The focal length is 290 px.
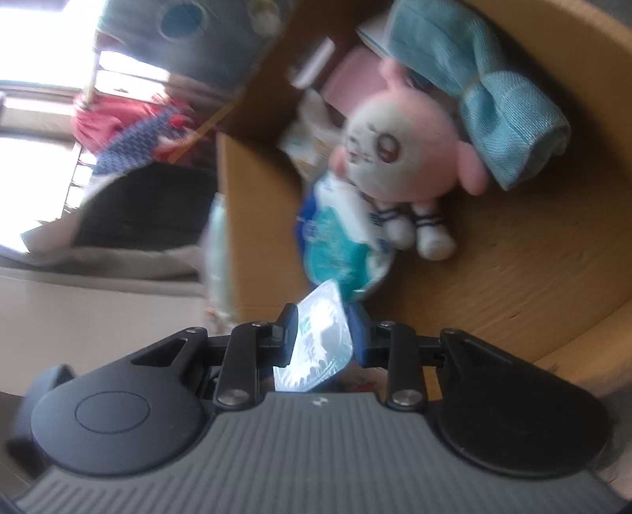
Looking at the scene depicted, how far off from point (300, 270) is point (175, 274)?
24.19 inches

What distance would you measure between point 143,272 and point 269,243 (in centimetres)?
58.1

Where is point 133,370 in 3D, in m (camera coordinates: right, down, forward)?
(-0.050, 0.032, 0.063)

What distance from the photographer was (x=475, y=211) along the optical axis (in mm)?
215

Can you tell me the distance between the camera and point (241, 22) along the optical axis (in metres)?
0.941

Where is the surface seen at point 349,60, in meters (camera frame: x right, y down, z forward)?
(0.032, -0.224, 0.292)

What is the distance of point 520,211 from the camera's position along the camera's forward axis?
18.7 centimetres

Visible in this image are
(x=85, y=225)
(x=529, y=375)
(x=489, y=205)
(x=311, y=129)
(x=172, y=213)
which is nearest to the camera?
(x=529, y=375)

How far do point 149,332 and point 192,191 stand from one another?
0.569 m

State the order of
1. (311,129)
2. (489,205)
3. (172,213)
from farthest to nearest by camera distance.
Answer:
(172,213) > (311,129) > (489,205)

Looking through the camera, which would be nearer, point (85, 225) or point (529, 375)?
point (529, 375)

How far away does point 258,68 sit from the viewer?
292mm

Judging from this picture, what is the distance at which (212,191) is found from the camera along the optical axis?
1061mm

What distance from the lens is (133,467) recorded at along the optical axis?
0.035 m

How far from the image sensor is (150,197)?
2.815ft

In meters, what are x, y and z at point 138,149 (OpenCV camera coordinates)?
(-0.594, -0.332, 0.779)

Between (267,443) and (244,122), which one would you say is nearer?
(267,443)

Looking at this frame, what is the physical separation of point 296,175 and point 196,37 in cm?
113.1

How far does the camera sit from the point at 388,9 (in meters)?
0.238

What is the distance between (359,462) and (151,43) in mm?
1469

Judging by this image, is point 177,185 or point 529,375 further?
point 177,185

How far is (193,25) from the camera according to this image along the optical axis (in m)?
0.881

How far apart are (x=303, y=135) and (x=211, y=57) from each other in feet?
3.740
